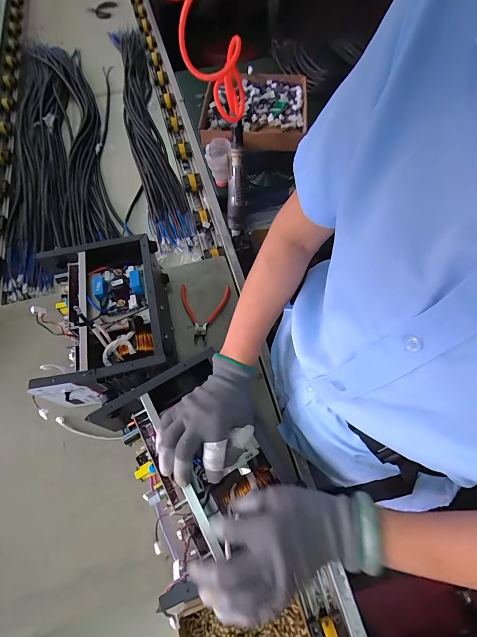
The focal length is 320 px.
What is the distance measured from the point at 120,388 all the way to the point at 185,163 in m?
0.77

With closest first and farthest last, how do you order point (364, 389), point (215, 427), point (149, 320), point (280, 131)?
point (364, 389)
point (215, 427)
point (149, 320)
point (280, 131)

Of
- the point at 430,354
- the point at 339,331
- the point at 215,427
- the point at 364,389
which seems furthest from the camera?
the point at 215,427

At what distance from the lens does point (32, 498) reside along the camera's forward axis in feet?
1.78

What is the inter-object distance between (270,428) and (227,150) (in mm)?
648

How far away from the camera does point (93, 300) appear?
55.9 cm

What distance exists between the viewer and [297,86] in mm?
873

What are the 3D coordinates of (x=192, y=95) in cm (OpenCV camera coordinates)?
(-15.2, -73.1, 104.5)

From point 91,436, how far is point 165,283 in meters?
0.34

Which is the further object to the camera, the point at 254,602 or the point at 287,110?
the point at 287,110

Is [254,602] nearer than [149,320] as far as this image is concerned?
Yes

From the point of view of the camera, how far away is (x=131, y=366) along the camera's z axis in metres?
0.49

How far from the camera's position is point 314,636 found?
0.48 meters

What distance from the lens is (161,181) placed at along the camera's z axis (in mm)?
965

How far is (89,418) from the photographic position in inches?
18.12

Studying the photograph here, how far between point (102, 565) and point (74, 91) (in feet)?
4.86

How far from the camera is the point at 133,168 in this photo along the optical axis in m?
1.15

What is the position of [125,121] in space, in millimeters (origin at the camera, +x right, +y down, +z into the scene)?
(-386, -677, 1090)

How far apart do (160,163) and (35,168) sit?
39.1 cm

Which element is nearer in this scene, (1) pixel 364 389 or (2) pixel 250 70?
(1) pixel 364 389

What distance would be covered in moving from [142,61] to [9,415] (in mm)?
1389

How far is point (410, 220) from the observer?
21.3cm

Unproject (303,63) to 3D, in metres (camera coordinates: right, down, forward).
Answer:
(0.241, -0.943, 1.175)
